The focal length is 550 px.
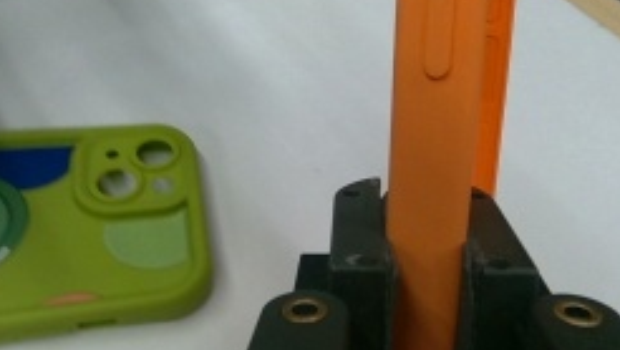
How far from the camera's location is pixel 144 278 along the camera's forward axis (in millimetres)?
171

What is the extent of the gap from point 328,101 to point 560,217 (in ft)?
0.376

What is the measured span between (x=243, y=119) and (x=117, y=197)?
6.9cm

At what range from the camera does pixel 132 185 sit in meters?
0.193

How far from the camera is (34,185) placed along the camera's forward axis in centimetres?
18.7

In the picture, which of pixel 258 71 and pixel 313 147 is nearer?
pixel 313 147

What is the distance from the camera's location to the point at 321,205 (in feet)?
0.699

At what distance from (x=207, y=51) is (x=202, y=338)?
14.2 cm

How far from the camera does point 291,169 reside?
0.730ft

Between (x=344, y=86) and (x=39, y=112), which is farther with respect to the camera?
(x=344, y=86)

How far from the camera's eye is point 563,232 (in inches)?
8.75

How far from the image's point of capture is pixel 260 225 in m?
0.203

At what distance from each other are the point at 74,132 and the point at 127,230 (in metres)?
0.047

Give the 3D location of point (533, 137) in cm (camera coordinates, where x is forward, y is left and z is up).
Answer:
(25.9, -10.9, 1.9)

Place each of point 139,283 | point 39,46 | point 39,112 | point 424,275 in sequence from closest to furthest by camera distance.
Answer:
point 424,275 < point 139,283 < point 39,112 < point 39,46

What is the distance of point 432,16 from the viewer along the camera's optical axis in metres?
0.066

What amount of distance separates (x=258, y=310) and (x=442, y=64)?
133mm

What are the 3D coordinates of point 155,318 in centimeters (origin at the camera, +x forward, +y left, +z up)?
(17.0, 4.7, -4.4)

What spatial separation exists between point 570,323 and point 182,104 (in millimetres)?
199

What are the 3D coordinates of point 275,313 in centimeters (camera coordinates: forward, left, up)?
(6.8, 0.4, -1.7)

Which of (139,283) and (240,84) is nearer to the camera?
(139,283)

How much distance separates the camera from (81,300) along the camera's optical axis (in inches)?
6.46

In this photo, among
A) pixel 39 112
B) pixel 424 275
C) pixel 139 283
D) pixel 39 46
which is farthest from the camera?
pixel 39 46
